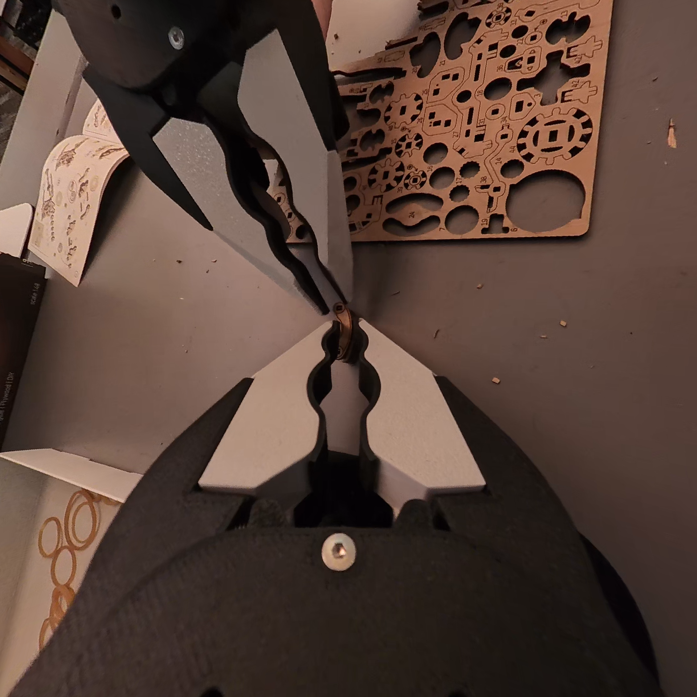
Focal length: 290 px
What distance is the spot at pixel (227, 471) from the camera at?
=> about 6.8 centimeters
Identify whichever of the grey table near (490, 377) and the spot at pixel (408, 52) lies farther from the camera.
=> the spot at pixel (408, 52)
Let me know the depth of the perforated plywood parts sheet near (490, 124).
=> about 15.4 centimeters
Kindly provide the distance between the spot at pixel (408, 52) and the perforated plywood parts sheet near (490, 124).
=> about 8.1 centimeters
